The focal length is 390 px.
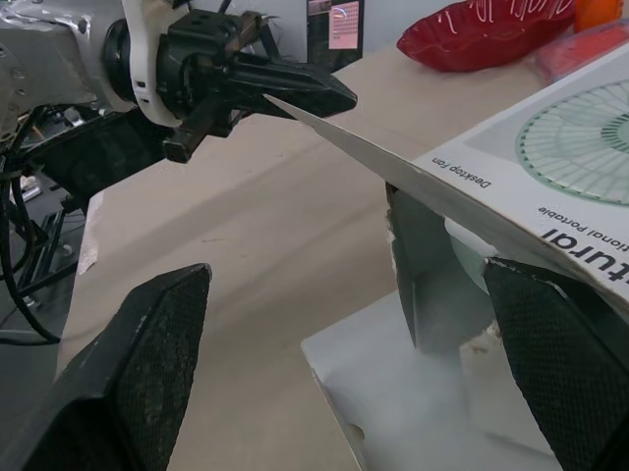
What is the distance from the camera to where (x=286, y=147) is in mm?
486

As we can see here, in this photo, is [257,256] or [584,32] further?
[584,32]

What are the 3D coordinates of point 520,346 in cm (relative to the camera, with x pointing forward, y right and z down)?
(8.3, 4.5, 2.4)

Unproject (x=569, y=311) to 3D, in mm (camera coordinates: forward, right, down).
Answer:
(66, 45, 13)

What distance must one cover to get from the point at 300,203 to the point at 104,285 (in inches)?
8.03

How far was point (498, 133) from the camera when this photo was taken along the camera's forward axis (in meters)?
0.204

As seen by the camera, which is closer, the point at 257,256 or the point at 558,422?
the point at 558,422

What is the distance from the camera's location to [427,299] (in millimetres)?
235

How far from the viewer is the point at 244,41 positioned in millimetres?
217

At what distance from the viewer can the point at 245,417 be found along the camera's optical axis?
21.3 cm

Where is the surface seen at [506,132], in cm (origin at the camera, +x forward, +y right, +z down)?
(20.2, 10.1, -5.5)

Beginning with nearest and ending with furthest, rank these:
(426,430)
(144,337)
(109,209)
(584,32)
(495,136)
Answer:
(144,337), (426,430), (495,136), (584,32), (109,209)

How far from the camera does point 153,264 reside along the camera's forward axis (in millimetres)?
372

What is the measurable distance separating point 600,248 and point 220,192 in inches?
15.07

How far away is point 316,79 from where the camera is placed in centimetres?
20.6

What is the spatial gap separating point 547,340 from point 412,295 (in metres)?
0.161

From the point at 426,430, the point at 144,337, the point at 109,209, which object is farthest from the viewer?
the point at 109,209

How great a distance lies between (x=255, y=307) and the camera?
280 millimetres

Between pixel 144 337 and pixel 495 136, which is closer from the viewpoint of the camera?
pixel 144 337

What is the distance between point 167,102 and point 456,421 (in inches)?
8.67

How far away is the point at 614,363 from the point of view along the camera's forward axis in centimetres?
5.8

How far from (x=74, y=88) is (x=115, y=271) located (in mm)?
209

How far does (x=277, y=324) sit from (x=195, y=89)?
0.154 metres
